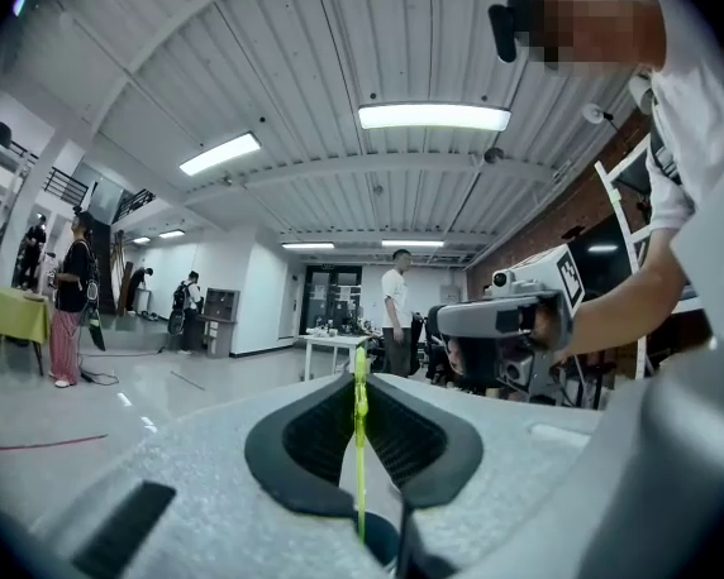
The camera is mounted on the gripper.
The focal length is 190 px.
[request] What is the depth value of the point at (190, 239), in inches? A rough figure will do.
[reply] About 151 inches.
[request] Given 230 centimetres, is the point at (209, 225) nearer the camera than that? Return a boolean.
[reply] False
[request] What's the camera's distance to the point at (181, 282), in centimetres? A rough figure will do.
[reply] About 260 centimetres.
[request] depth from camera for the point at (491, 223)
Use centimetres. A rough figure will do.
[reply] About 327 centimetres.
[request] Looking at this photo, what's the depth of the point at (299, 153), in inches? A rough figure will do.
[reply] About 78 inches.
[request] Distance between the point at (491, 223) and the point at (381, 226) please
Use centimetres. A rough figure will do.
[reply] About 225 centimetres.
